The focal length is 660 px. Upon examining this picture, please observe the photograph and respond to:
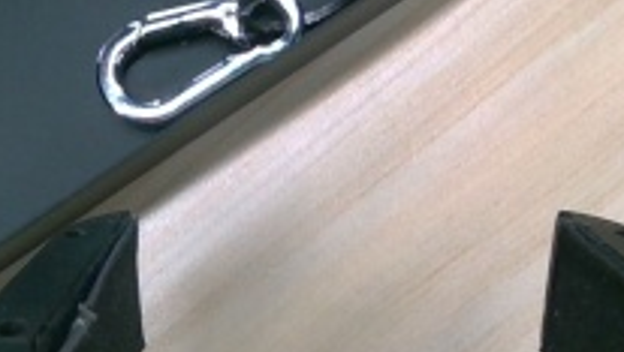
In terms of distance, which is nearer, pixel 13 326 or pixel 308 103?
pixel 13 326

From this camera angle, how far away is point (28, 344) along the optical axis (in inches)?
2.51

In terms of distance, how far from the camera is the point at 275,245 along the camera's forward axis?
151 millimetres

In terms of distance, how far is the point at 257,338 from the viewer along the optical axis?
14.7 centimetres

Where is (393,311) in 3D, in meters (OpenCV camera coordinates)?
(0.019, 0.032, 0.153)

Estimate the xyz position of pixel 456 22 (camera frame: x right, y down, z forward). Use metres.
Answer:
(0.035, -0.037, 0.165)

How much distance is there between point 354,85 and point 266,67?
0.073ft

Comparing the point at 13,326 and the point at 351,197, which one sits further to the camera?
the point at 351,197

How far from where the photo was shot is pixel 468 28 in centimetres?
16.5

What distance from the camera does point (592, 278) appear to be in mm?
88

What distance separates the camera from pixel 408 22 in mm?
163

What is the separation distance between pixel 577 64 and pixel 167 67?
3.97 inches

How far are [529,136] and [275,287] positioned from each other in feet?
0.236

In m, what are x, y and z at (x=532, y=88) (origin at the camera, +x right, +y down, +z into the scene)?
(0.054, -0.021, 0.165)

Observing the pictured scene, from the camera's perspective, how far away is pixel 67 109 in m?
0.147

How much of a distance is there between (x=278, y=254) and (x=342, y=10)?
0.193 feet

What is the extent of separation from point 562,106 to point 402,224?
1.98 inches

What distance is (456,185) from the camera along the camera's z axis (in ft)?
0.521

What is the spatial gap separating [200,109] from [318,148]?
29mm

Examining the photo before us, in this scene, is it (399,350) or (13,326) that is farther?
(399,350)

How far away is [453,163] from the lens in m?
0.159
